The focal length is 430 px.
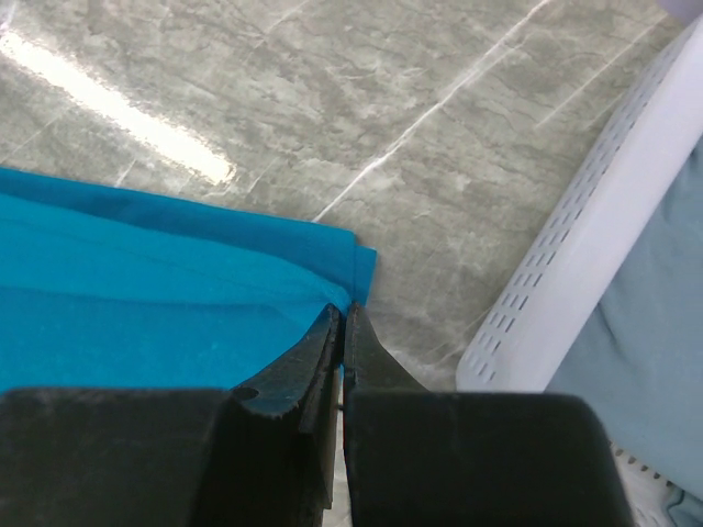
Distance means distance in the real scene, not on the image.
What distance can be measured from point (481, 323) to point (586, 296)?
0.112 meters

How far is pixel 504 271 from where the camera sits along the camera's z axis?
0.221m

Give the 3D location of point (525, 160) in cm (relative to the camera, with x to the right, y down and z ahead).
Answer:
(8.3, -5.1, 21.7)

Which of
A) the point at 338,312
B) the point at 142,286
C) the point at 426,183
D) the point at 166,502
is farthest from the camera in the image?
the point at 426,183

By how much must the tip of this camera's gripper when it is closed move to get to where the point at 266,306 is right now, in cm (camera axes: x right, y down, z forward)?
(-3.8, 0.3, 5.1)

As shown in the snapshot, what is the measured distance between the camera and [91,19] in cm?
18.5

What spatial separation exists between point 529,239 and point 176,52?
0.626 ft

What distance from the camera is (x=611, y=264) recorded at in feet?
0.370

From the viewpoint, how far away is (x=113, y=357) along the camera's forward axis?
198mm

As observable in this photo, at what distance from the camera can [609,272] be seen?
11.3cm

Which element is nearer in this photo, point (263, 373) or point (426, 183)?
point (263, 373)

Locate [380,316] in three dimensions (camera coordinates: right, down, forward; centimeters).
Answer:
(1.0, 2.8, 21.5)

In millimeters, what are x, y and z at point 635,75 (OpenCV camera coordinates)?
(142, -96, 220)

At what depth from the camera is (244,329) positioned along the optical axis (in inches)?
7.94

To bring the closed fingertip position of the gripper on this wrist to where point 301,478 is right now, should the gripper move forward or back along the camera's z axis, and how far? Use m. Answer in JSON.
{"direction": "back", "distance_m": 0.089}

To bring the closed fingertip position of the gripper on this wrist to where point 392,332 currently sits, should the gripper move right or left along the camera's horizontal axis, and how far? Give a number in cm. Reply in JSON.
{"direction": "right", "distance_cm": 2.2}

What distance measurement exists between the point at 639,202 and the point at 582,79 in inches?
5.35

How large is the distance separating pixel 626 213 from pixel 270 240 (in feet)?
0.459

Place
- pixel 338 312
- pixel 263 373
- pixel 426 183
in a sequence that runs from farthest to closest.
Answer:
pixel 426 183
pixel 338 312
pixel 263 373

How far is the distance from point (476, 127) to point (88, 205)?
183 mm

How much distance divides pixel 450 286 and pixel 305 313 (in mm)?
74

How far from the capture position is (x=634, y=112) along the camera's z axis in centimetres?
17.7

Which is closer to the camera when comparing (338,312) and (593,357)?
(338,312)

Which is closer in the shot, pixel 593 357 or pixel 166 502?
pixel 166 502

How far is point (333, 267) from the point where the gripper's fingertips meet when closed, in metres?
0.053

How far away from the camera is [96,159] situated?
0.191 metres

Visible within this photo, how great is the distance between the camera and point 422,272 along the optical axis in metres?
0.216
